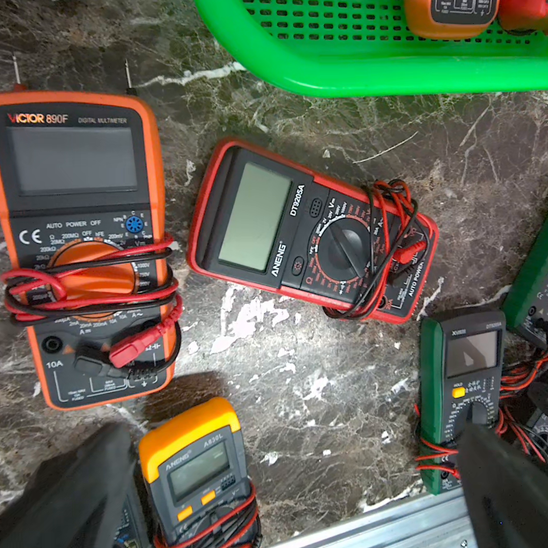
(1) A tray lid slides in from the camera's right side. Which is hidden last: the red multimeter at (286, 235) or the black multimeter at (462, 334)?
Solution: the red multimeter
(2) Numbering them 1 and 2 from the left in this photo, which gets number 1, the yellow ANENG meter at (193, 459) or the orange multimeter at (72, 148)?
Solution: the orange multimeter
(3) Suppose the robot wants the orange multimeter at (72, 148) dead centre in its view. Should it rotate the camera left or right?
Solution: left
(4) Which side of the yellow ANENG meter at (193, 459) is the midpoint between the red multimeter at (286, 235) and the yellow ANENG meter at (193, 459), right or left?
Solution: right
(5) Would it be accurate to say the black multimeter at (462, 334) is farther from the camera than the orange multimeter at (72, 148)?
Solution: yes
